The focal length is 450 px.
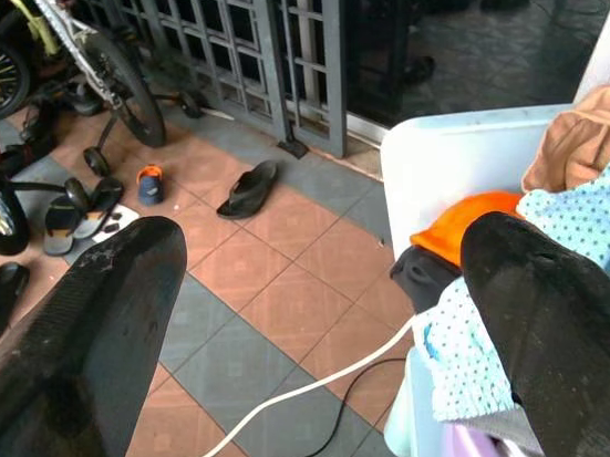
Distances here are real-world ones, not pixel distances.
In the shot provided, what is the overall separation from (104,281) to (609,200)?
0.842ft

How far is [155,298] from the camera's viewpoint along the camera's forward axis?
0.082 metres

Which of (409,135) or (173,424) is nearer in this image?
(409,135)

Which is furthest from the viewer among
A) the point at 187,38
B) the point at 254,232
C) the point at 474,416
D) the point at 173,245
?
the point at 187,38

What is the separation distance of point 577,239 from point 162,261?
227 mm

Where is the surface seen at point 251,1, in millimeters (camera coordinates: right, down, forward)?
(-133, -565, 1091)

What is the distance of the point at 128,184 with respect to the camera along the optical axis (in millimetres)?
1300

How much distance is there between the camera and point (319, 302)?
39.25 inches

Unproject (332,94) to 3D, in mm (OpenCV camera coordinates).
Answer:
(69, -340, 1127)

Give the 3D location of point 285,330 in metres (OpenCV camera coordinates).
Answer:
(-0.043, 0.217, 0.965)

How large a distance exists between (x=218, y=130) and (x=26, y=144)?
0.621m

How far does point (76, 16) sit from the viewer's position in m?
1.390

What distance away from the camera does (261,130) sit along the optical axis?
4.460 ft

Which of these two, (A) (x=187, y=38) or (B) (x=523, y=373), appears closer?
(B) (x=523, y=373)

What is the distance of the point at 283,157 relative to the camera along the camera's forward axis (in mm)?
1295

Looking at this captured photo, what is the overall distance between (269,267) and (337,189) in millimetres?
288

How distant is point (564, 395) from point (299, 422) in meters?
0.850

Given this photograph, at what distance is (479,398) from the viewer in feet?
0.747

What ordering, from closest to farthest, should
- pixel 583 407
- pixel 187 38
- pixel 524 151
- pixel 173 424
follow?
pixel 583 407, pixel 524 151, pixel 173 424, pixel 187 38

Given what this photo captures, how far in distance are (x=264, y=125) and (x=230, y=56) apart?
0.719 ft

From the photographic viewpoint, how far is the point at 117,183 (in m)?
1.280

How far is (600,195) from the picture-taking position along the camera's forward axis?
0.243m
